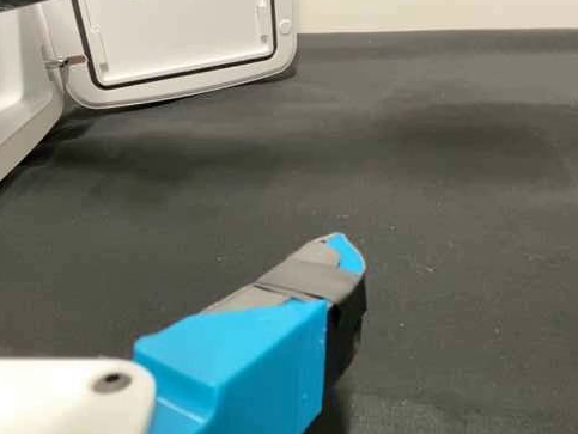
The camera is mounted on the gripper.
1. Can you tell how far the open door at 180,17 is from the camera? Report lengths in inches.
22.1 in, roughly.
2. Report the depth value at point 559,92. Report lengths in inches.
Maybe 21.5 in.
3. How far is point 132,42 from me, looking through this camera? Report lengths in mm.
It's about 551 mm away.
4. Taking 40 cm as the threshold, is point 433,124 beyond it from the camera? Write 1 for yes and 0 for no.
1
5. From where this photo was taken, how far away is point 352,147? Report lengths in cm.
It's roughly 46.6 cm from the lens.
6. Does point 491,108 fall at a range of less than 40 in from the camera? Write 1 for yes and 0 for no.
1
